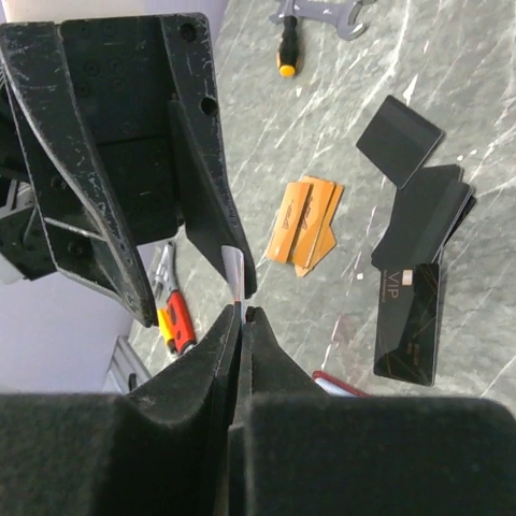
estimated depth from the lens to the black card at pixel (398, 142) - 391 mm
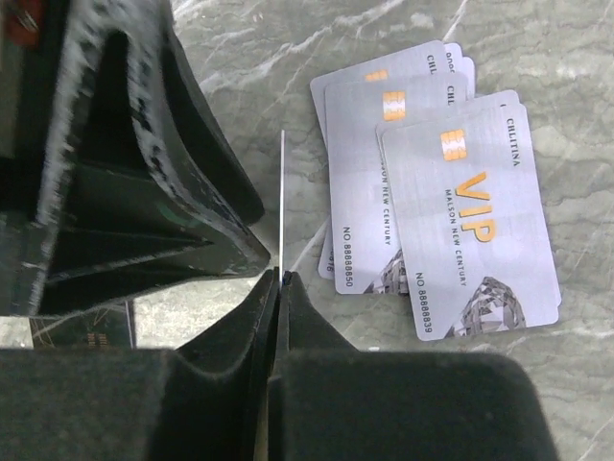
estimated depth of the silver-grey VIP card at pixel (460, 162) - 161 mm
